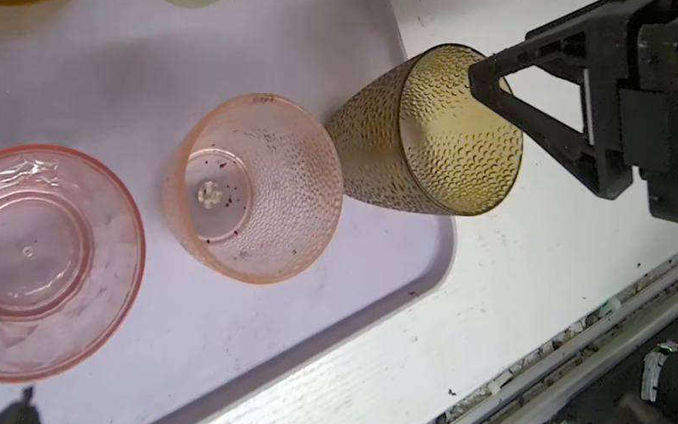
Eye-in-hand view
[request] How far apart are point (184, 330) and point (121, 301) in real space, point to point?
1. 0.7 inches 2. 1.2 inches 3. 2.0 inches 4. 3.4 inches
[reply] 4
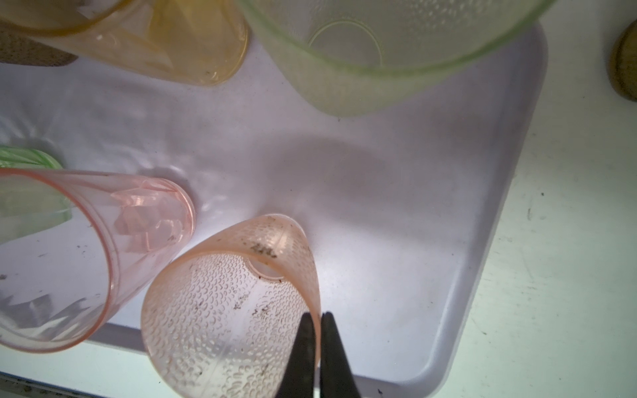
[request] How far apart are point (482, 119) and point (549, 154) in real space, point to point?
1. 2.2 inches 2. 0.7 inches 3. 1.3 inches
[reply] 1
